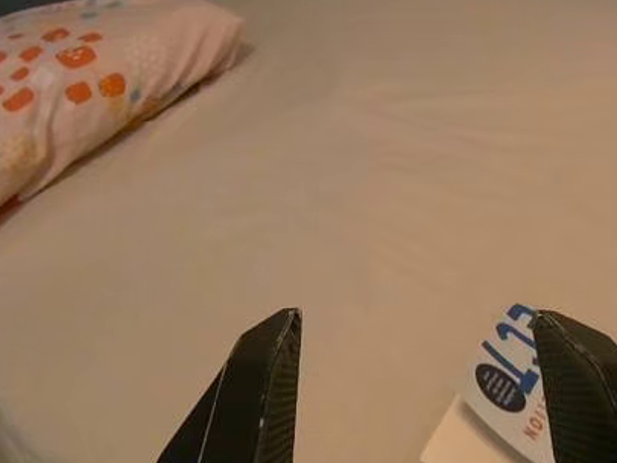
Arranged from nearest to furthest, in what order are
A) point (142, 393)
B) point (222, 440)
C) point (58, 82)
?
point (222, 440)
point (142, 393)
point (58, 82)

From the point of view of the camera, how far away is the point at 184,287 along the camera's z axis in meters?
0.568

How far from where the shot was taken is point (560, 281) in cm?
47.3

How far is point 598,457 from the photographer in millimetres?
79

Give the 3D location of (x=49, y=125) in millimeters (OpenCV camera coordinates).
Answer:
(-317, -131, 796)

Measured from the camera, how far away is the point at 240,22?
3.044 ft

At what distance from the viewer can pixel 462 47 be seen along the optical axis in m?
0.806

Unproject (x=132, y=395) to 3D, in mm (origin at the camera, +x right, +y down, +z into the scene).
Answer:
(-136, 128, 491)

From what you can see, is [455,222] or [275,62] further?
[275,62]

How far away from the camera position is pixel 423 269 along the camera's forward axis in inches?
20.10

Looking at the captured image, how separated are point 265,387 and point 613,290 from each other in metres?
0.447

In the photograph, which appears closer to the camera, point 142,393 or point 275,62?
point 142,393

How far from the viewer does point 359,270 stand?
1.720ft

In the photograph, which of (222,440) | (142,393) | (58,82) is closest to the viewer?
(222,440)

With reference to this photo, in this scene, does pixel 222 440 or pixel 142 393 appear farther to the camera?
pixel 142 393

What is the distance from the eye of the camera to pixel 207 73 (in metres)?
0.914

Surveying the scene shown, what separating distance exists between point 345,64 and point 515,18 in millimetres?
245

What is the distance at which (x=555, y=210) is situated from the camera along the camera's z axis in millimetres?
535

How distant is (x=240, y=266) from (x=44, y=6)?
637mm

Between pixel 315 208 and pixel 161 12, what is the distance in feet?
1.517

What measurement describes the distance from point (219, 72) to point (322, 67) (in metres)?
0.174

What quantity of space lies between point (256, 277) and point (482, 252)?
0.199 m

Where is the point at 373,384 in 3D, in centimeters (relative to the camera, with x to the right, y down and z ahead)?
(4.6, 10.9, 43.3)
